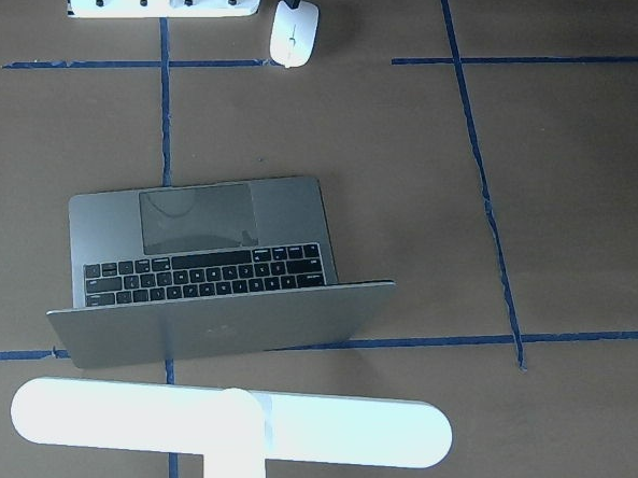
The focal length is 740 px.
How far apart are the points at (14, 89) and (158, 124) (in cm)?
19.5
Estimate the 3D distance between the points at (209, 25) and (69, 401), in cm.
69.8
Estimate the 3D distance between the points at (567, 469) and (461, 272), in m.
0.24
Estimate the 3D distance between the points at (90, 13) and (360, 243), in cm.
48.4
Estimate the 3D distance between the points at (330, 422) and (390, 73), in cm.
67.2
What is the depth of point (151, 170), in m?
0.93
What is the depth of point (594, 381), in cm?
84.5
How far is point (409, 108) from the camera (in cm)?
98.8
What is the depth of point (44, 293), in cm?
85.8
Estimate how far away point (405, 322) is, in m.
0.86
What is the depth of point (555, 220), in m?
0.93
